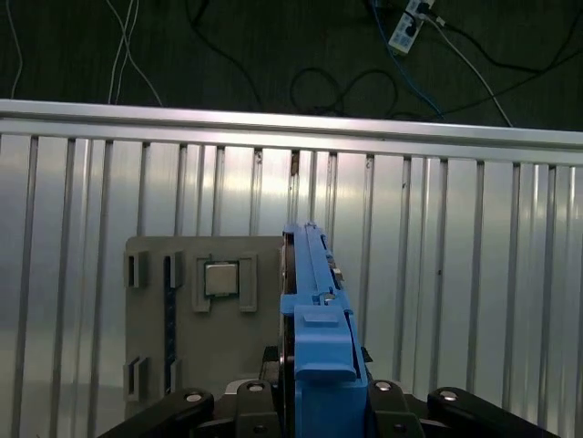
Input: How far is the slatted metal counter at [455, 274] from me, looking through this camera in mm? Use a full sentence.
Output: The range from the camera to the slatted metal counter at [455, 274] is 386 millimetres.
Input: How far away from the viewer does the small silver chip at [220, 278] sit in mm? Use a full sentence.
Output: The small silver chip at [220, 278] sits 365 millimetres from the camera.
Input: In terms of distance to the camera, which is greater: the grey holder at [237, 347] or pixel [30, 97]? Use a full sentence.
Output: Measured from the camera, the farther of the grey holder at [237, 347] and pixel [30, 97] is pixel [30, 97].
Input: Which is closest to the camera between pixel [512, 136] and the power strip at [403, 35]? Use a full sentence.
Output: In the comparison between pixel [512, 136] and the power strip at [403, 35], the closer to the camera is pixel [512, 136].
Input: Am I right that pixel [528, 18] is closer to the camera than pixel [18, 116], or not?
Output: no
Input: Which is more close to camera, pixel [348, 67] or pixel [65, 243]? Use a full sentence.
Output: Between pixel [65, 243] and pixel [348, 67], the nearer to the camera turns out to be pixel [65, 243].
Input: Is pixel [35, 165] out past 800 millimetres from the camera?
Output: no
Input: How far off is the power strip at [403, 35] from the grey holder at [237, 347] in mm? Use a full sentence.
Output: distance from the grey holder at [237, 347] to the power strip at [403, 35] is roughly 1234 millimetres
